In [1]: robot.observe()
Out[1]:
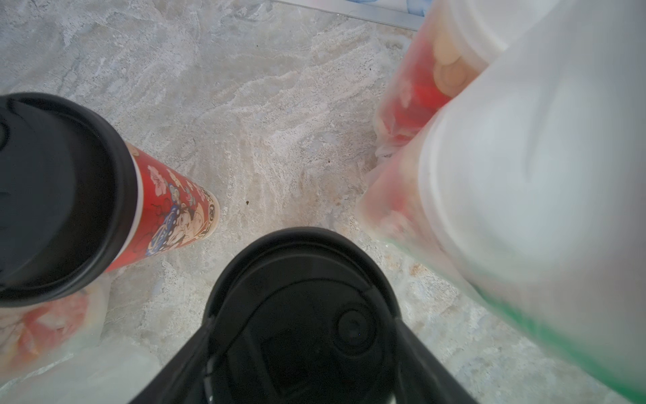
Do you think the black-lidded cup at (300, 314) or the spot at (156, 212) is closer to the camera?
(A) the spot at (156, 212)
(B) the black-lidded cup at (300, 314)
B
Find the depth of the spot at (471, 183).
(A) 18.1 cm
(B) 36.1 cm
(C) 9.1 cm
C
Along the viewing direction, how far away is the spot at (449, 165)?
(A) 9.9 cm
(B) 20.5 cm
A
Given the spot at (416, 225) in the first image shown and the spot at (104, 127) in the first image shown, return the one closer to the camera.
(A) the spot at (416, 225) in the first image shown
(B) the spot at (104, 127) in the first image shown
B
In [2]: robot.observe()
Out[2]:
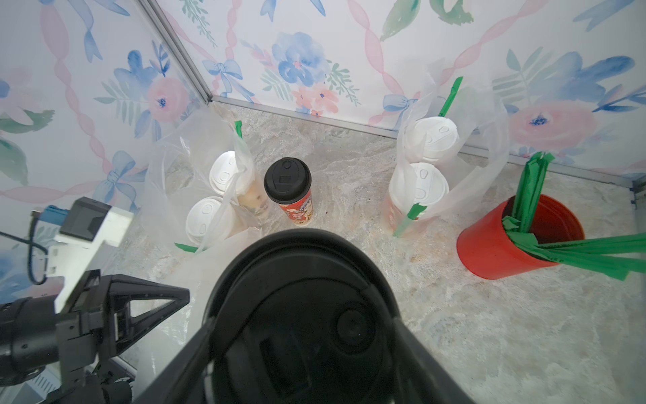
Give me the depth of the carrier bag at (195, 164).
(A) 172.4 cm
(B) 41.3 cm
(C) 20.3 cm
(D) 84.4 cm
B
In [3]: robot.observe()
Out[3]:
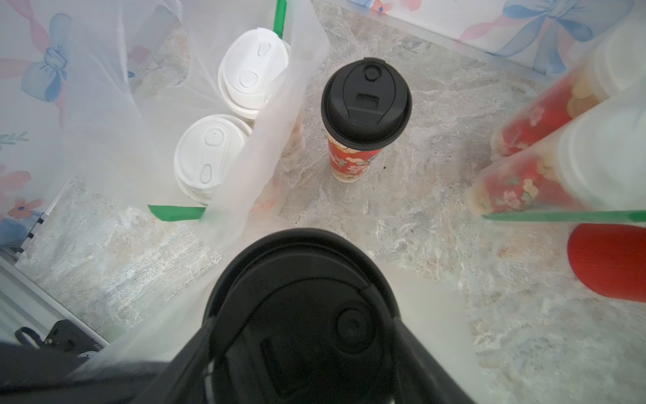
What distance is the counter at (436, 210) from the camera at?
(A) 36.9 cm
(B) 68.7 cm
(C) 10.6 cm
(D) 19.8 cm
A
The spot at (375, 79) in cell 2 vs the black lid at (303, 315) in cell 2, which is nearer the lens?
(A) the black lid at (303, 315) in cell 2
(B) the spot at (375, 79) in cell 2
A
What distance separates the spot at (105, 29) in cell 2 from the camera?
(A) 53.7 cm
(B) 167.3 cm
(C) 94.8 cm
A
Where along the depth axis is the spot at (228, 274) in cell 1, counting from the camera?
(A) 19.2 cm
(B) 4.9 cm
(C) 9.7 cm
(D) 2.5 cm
C
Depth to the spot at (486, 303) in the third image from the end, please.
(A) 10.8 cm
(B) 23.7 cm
A
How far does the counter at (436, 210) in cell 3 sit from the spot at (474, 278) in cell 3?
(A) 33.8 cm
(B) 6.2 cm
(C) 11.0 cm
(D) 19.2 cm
C
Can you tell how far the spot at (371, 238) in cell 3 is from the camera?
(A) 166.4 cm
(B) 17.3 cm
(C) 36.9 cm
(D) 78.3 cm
C
